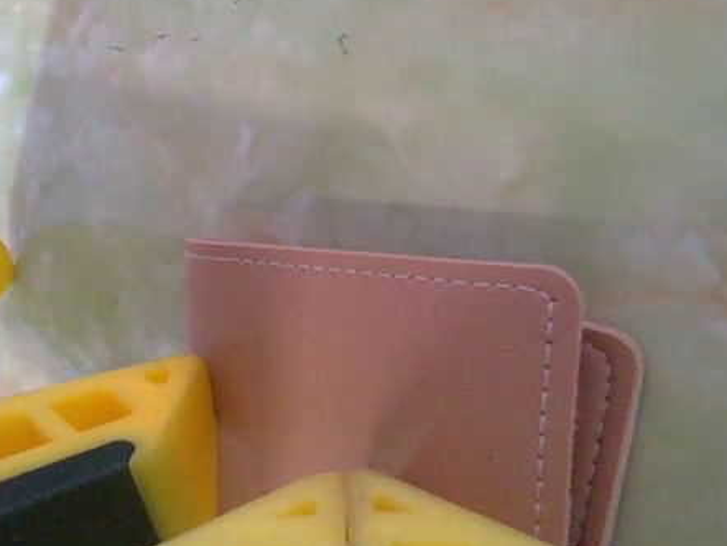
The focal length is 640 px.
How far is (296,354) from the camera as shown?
0.356 feet

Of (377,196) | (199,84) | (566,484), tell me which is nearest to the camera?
(566,484)

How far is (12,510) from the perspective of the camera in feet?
0.225

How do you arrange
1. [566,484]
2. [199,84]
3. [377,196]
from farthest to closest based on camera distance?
1. [199,84]
2. [377,196]
3. [566,484]

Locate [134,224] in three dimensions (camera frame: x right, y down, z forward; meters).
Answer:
(-0.054, -0.011, 0.147)

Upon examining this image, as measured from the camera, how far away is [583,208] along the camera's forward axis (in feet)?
0.293

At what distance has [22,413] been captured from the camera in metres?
0.088

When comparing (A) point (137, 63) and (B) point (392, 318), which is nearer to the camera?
(B) point (392, 318)

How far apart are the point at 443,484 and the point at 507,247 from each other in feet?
0.121

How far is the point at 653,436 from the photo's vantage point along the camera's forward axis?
0.284 feet

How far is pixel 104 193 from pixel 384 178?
0.081 meters

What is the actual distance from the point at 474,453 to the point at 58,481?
0.183 ft

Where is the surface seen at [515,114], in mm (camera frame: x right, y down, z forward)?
(22, -23, 94)

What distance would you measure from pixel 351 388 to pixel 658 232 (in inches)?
2.00

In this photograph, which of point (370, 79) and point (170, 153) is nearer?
point (370, 79)

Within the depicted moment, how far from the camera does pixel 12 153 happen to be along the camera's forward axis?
6.99 inches

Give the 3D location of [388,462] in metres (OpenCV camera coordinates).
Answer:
(0.004, 0.030, 0.103)

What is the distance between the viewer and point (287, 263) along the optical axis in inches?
4.23

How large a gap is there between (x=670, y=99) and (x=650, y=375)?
0.036 meters

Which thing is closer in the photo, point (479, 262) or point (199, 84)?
point (479, 262)

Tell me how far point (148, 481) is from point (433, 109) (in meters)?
0.068

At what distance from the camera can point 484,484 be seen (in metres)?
0.095

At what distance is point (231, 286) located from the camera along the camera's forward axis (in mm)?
114
